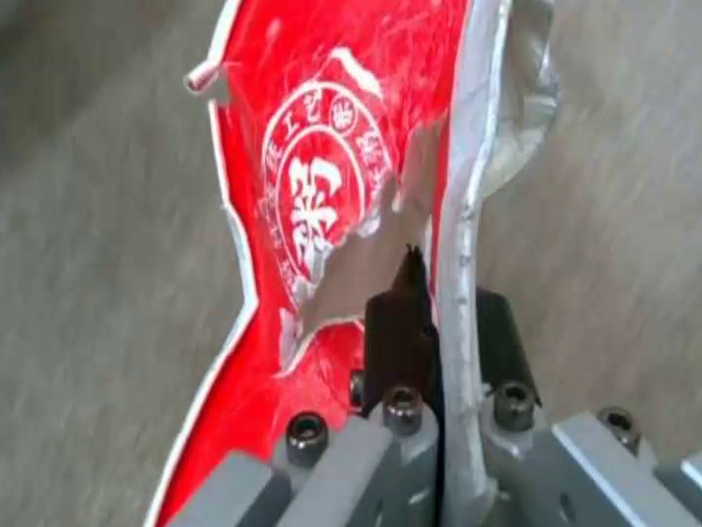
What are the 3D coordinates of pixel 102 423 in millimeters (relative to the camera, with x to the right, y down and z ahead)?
(-111, 54, 218)

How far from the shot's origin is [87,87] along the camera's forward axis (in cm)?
31.2

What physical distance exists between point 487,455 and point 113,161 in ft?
0.857

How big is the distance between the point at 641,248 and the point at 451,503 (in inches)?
6.99

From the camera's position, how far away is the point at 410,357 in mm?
105

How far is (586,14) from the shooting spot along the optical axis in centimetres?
28.4

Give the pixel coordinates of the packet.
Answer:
(325,189)

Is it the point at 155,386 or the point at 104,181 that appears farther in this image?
the point at 104,181

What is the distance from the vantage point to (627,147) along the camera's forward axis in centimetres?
24.1

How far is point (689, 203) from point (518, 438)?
7.80 inches

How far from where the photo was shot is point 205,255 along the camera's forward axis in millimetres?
247

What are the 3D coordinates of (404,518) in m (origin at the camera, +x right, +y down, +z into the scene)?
(0.010, 0.036, 0.088)

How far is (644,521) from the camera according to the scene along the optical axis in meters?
0.061

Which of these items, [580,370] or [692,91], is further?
[692,91]

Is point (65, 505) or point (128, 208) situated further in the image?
point (128, 208)

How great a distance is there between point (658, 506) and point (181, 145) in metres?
0.270

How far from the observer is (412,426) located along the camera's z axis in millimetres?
89

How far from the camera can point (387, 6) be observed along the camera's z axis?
0.463ft
